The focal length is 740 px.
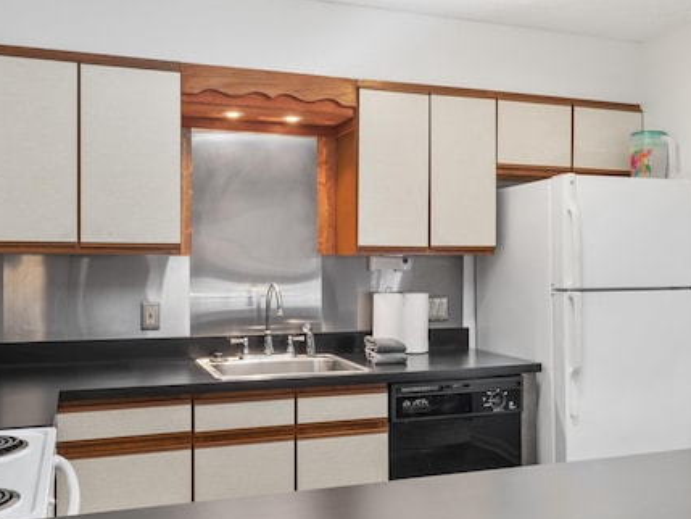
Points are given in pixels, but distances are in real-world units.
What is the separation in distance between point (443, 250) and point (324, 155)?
0.73 m

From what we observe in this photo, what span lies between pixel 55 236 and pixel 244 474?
114 cm

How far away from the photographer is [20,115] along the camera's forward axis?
2.77m

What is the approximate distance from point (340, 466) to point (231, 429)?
451 millimetres

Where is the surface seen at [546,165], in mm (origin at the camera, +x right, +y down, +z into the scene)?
(963, -449, 3545)

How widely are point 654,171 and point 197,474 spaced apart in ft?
8.09

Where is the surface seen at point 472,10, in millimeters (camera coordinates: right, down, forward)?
(572, -1116, 3352)

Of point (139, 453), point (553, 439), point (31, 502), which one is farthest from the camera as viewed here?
point (553, 439)

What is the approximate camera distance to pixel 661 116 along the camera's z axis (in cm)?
365

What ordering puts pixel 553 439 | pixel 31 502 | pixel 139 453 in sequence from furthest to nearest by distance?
pixel 553 439, pixel 139 453, pixel 31 502

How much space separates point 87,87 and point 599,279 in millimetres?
2186

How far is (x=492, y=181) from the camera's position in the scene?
3420 millimetres

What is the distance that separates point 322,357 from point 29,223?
137 centimetres

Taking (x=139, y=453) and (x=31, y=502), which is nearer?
(x=31, y=502)

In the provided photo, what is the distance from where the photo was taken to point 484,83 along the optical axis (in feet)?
11.4

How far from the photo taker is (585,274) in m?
3.04

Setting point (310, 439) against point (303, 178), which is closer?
point (310, 439)

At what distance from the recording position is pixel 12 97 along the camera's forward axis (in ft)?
9.07

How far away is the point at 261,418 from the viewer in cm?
273

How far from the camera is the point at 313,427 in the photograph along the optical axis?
2797mm

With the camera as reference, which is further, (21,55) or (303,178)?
(303,178)

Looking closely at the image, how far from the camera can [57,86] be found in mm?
2825

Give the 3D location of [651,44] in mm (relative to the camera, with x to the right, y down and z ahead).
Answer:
(1541, -1081, 3746)
